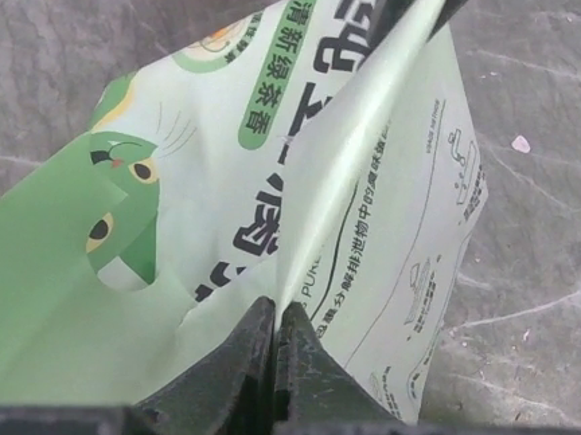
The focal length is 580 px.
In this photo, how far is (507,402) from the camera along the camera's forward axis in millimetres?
288

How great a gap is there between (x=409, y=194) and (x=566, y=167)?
16.6 cm

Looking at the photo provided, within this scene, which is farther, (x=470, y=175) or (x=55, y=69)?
(x=55, y=69)

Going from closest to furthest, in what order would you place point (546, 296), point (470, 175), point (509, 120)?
point (470, 175) < point (546, 296) < point (509, 120)

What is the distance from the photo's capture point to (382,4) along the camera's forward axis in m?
0.154

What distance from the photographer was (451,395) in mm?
289

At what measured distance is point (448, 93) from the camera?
0.202m

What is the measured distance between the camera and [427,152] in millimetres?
196

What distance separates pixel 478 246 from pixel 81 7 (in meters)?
0.258

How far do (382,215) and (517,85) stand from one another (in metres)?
0.187

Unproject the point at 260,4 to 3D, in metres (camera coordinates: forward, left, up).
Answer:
(0.335, 0.017, 0.120)

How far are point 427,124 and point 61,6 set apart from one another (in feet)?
0.794

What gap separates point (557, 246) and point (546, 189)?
3.1 cm

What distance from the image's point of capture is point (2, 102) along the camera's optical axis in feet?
1.065

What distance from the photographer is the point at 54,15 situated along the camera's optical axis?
33.5 cm

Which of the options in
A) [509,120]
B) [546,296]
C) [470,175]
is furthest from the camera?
[509,120]

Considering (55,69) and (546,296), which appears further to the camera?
(55,69)

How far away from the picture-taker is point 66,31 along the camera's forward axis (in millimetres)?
333

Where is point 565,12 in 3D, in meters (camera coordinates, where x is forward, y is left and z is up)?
(0.333, -0.158, 0.117)

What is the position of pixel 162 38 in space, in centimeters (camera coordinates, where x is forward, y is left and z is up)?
(33.2, 7.2, 10.0)

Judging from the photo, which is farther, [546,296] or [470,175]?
[546,296]

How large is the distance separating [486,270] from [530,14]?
152 millimetres

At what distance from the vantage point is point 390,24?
0.155 meters
